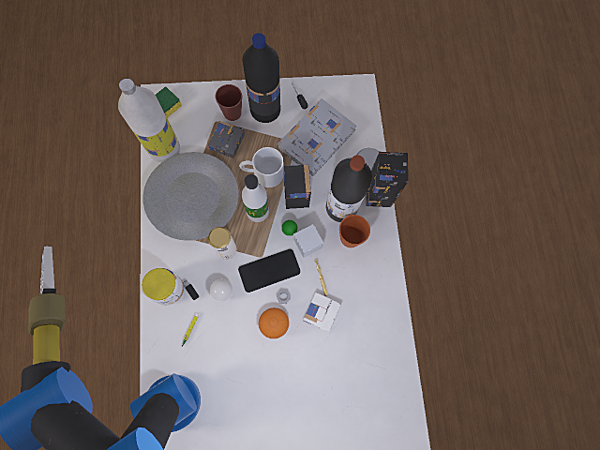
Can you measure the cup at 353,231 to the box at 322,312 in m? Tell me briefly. Somewhere around 0.24m.
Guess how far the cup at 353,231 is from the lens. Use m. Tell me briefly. 1.26m or so.
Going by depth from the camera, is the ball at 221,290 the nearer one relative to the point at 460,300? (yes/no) Yes
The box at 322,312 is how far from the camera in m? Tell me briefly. That's 1.17m.
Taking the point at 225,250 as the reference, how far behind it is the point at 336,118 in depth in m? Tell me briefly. 0.18m farther.
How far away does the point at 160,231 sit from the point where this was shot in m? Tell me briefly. It's roughly 1.23m from the lens.
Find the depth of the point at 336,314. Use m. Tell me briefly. About 1.17m from the camera.
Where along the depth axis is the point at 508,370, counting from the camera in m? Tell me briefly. About 2.00m from the camera.
